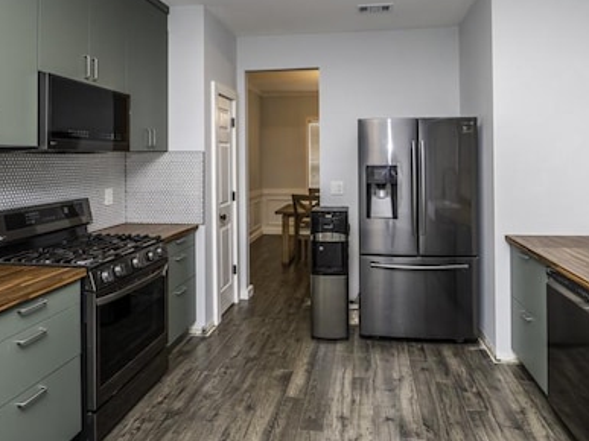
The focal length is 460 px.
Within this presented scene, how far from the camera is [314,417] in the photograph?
2.56m

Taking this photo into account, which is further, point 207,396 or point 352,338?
point 352,338

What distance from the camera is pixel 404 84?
4192mm

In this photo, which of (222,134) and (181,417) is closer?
(181,417)

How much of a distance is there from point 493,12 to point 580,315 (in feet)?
6.93

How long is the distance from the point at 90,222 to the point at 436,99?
3.04 metres

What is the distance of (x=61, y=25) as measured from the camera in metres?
2.51

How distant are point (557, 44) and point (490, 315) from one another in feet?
6.32

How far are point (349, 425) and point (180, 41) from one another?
9.95 ft

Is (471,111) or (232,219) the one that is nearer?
(471,111)

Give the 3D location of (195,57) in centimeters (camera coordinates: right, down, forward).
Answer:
(-78, -130, 369)

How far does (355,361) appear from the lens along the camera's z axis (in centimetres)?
328

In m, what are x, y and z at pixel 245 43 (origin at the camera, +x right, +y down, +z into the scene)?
(-0.47, -1.74, 4.52)

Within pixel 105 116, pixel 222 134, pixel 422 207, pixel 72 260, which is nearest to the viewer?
pixel 72 260

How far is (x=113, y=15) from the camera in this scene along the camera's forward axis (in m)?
3.00

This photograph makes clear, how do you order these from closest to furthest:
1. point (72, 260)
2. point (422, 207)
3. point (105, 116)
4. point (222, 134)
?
point (72, 260)
point (105, 116)
point (422, 207)
point (222, 134)

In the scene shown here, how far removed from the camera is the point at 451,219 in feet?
11.2

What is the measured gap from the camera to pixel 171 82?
3.75 meters

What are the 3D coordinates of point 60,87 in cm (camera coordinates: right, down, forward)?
(-119, -68, 244)

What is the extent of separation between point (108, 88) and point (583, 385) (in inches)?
119

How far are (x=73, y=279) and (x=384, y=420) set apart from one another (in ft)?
5.58

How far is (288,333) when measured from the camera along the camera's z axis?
3.83 metres

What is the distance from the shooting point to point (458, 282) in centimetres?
344
